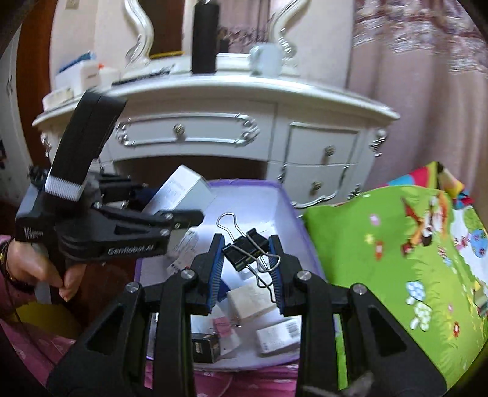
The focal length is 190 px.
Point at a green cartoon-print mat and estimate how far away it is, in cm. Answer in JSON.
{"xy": [396, 259], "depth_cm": 22.4}
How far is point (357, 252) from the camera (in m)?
0.221
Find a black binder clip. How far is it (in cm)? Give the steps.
Pixel: (246, 247)
Edges: (237, 271), (266, 238)
Size in pixels = √((266 − 237)² + (271 − 238)²) = 44 px
Physical size ≈ 2.9 cm
Distance from the camera = focal length × physical size ÷ size in pixels = 190 × 2.9 ÷ 44 = 12.5 cm
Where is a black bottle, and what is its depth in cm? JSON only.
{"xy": [204, 36], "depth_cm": 31.6}
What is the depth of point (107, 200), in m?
0.147
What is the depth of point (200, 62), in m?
0.358
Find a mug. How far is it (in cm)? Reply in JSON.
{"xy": [265, 59], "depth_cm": 36.9}
